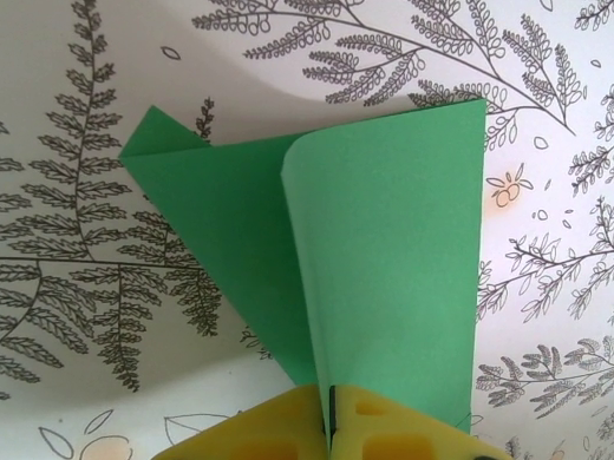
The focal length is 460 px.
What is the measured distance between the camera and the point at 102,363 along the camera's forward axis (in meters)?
0.09

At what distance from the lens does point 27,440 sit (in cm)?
9.1

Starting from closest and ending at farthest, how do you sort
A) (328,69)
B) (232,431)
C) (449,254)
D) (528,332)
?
(232,431)
(328,69)
(449,254)
(528,332)

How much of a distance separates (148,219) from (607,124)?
13.7 cm

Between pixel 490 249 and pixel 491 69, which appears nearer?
pixel 491 69

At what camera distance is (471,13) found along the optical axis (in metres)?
0.10

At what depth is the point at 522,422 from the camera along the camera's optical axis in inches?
6.94

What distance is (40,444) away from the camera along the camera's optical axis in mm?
92

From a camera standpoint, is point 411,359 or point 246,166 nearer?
point 246,166

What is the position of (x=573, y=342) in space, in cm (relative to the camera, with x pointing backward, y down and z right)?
(-17.3, 4.4, 10.3)

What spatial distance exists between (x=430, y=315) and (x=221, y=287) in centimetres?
6.1

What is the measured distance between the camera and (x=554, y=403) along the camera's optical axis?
0.18 metres

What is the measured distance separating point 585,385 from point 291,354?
0.493 feet

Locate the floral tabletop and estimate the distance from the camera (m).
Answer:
(600, 98), 0.133 m

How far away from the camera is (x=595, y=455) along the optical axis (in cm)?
22.1

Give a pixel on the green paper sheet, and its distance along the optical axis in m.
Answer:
[392,250], 0.113 m

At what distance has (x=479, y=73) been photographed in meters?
0.11

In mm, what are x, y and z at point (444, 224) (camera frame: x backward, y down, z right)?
(-118, -1, 36)
